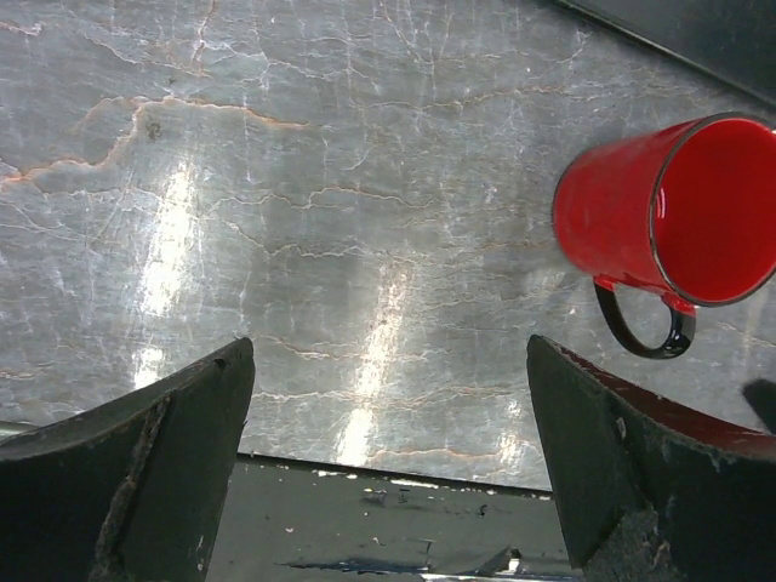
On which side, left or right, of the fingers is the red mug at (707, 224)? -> right
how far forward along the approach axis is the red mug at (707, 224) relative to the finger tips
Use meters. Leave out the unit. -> 0.120
